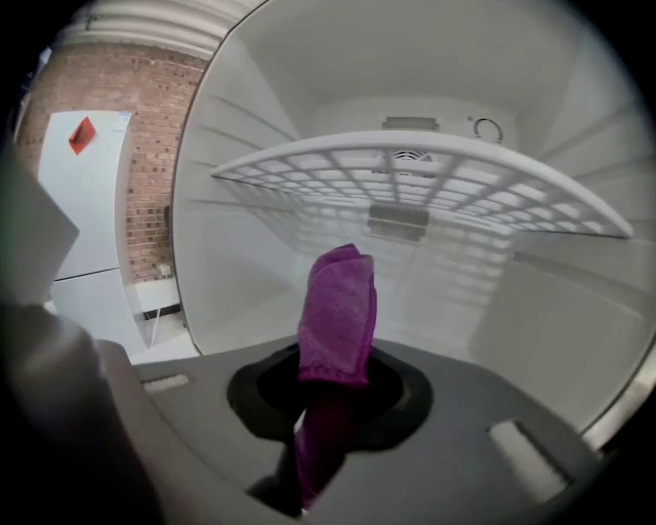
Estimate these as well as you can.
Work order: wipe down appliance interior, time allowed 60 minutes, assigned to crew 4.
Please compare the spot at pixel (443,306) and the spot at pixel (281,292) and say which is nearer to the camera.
spot at pixel (443,306)
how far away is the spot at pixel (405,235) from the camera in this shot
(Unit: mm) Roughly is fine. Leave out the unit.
214
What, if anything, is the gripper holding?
The gripper is holding a purple cloth.
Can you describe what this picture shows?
A wrist or gripper camera looks into an empty white fridge-like compartment with a wire shelf, with a purple cloth held in front and a brick wall and a white appliance off to the left.
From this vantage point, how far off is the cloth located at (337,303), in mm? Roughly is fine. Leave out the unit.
85
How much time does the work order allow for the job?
60 minutes
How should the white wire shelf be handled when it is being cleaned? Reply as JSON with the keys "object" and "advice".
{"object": "white wire shelf", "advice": "Wipe it gently along the bars with a soft, damp cloth, and avoid pushing down hard or knocking it off its supports."}
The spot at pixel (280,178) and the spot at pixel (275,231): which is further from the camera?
spot at pixel (275,231)
